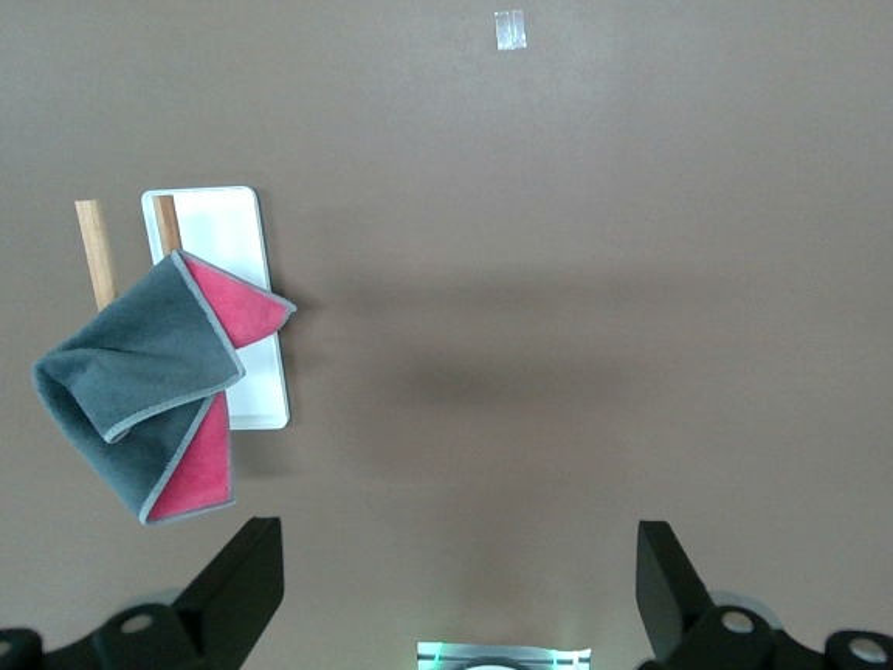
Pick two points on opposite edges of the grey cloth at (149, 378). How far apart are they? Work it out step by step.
True span ≈ 11.6 cm
Opposite edges: (98, 314), (194, 434)
Span in the image = sqrt((194 - 98)^2 + (434 - 314)^2) = 154 px
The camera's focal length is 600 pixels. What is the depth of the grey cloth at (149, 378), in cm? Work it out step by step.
Depth = focal length * true span / span in the image = 600 * 11.6 / 154 = 45.2 cm
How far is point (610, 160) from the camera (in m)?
0.537
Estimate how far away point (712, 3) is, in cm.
50.1
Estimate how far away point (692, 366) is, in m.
0.582
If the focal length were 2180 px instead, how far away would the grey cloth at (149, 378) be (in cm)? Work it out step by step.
Depth = focal length * true span / span in the image = 2180 * 11.6 / 154 = 164.2 cm
